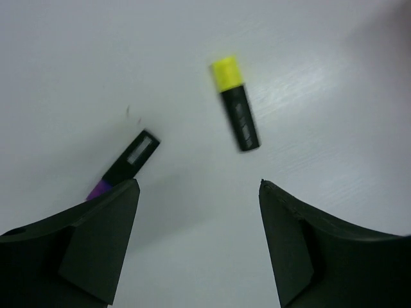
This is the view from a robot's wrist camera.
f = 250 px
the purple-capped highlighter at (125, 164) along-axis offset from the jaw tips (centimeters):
9
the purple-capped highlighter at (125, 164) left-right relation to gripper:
left
